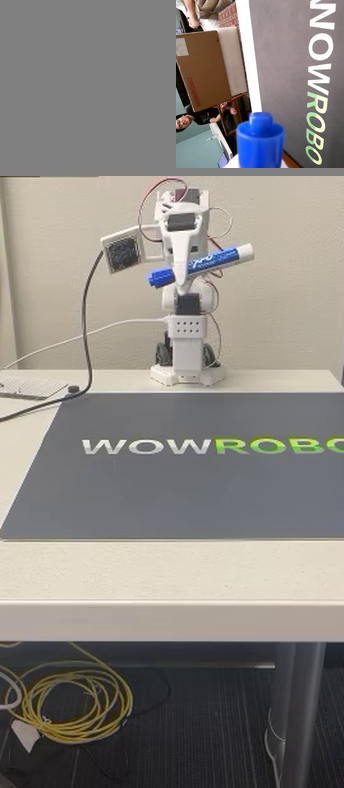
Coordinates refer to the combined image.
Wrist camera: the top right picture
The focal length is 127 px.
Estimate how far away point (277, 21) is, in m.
0.249
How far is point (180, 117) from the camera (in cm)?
184.4
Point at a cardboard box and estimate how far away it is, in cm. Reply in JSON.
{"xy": [199, 70], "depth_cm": 66.3}
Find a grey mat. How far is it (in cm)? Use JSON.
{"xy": [286, 55], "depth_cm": 25.6}
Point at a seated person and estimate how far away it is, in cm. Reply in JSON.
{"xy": [194, 118], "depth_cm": 192.2}
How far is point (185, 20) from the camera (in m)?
1.842
